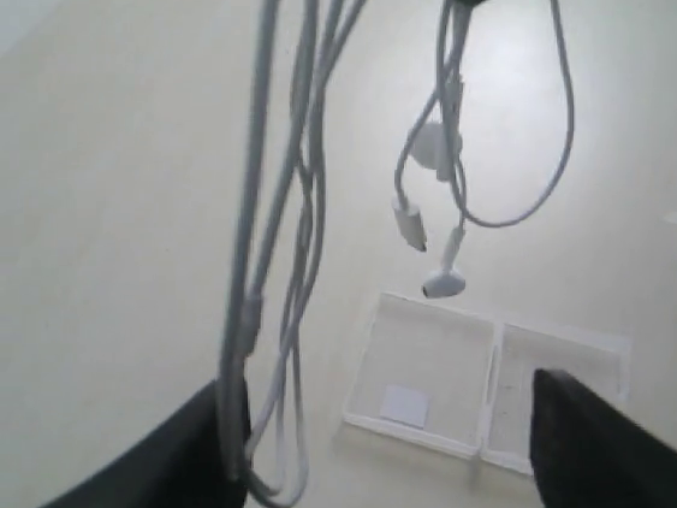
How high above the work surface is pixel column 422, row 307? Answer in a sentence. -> Its height is 0.0 centimeters.
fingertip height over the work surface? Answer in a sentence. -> The tips are 27.7 centimeters up.
